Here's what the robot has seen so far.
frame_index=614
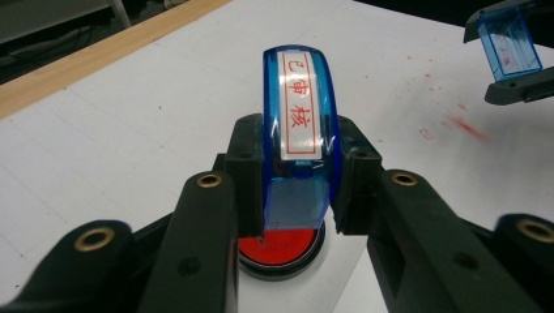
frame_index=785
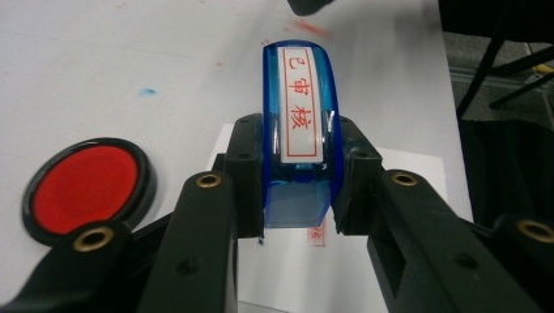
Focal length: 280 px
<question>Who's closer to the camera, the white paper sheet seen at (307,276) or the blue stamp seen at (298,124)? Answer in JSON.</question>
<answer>{"result": "blue stamp"}</answer>
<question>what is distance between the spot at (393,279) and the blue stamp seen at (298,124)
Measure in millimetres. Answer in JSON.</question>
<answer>{"result_mm": 51}</answer>
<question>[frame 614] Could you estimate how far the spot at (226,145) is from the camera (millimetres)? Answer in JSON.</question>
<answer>{"result_mm": 254}</answer>
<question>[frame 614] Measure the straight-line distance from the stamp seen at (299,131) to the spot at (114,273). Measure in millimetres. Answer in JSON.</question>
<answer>{"result_mm": 62}</answer>
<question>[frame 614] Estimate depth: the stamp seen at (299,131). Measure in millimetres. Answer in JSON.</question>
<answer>{"result_mm": 92}</answer>
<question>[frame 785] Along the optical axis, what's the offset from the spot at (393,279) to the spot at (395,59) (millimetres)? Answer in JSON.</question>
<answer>{"result_mm": 165}</answer>
